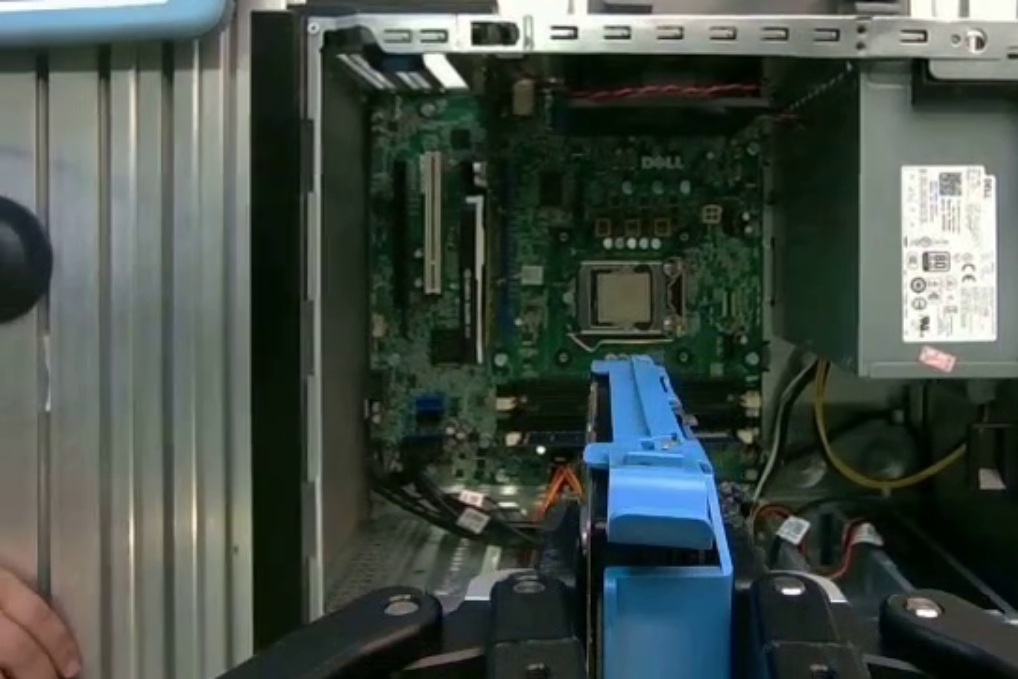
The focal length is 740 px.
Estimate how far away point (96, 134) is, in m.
0.468
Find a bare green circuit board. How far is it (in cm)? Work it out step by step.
Location: (538, 252)
Endpoints: (374, 281), (762, 281)
Span in pixels = 762 - 374 = 388 px
Actual span ~ 24.0 cm
Depth = focal length * actual span / span in pixels = 740 * 24.0 / 388 = 45.8 cm
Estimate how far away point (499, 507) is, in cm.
44.4
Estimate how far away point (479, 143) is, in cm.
45.8
